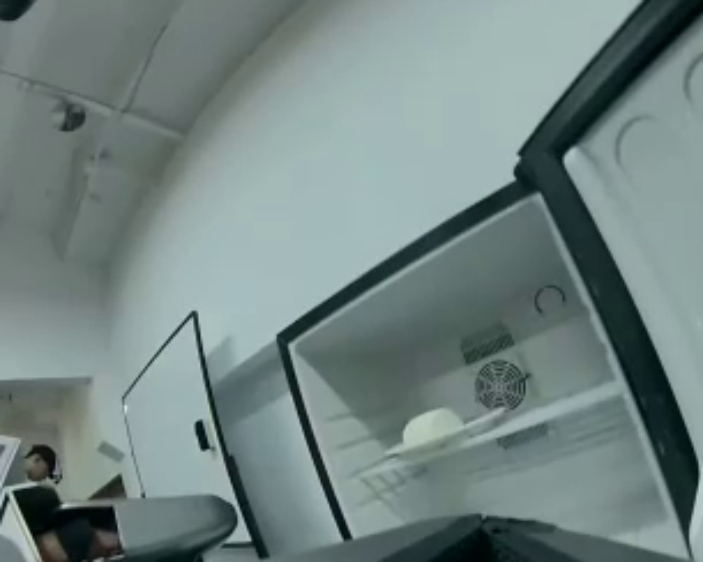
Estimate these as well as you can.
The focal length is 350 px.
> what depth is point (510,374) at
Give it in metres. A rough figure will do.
0.45 m
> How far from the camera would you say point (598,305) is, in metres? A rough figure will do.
0.19 m
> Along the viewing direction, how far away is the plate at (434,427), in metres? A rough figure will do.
0.38 m
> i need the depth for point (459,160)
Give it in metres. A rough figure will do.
0.89 m
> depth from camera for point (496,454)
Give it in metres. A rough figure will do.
0.46 m
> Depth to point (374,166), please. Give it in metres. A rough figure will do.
1.09 m
